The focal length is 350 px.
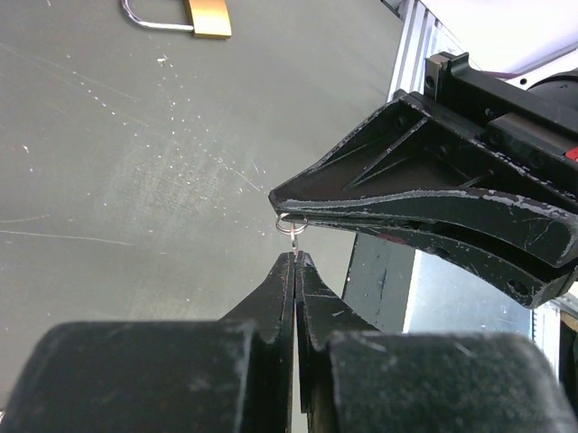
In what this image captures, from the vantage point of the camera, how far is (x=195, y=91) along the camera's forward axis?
1.296ft

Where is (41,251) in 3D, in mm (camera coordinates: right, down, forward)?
(-216, 29, 299)

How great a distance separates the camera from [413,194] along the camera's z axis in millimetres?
139

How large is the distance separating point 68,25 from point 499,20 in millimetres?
708

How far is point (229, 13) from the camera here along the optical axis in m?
0.432

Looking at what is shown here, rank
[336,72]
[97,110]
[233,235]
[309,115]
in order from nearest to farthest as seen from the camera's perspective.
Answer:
[97,110] < [233,235] < [309,115] < [336,72]

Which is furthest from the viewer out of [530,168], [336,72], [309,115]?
[336,72]

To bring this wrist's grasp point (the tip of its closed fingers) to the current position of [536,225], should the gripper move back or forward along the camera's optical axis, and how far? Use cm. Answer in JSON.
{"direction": "back", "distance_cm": 3.6}

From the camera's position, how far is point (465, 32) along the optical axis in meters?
0.693

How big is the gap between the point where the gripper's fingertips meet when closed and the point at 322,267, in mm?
310

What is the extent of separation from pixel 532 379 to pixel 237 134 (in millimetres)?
410

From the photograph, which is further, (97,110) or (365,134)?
(97,110)

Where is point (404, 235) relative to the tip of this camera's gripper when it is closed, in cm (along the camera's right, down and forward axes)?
(4.8, -1.1, 0.7)

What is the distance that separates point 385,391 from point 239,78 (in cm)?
44.3

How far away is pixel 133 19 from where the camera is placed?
36.5 centimetres

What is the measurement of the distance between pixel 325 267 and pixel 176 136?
238 mm

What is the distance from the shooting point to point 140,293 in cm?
33.5

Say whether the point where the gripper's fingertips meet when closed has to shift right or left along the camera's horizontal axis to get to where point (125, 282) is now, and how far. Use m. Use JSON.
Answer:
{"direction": "left", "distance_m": 0.159}

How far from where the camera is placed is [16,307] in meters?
0.285

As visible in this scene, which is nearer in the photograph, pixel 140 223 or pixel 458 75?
pixel 458 75

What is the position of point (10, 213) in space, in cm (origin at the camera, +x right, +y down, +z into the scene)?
(-23.6, -0.3, 29.1)

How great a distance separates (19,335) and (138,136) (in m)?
0.202

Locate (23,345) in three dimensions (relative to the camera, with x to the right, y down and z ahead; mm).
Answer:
(-220, 105, 283)

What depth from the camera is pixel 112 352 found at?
0.033 metres

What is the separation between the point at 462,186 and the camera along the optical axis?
13.4 cm

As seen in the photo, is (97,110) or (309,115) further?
(309,115)

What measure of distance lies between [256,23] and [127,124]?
22.0 centimetres
